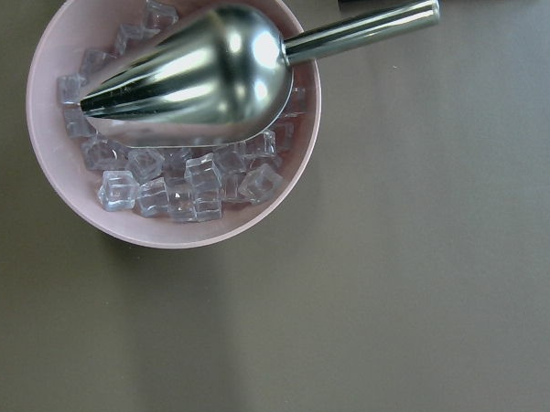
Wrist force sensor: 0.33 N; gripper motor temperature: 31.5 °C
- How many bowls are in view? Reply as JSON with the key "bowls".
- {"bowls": 1}
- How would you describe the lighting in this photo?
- The lighting is rather dim and uneven, with bright reflections on the shiny metal.
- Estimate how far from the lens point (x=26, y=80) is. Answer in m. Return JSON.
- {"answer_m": 0.379}
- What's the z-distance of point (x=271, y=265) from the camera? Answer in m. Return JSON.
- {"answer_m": 0.378}
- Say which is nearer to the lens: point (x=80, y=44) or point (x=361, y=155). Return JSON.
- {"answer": "point (x=80, y=44)"}
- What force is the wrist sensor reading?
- The wrist force sensor reads 0.33 N.
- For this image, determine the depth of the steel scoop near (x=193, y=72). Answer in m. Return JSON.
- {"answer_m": 0.271}
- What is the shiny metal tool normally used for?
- It is normally used for scooping up and moving loose items such as ice.
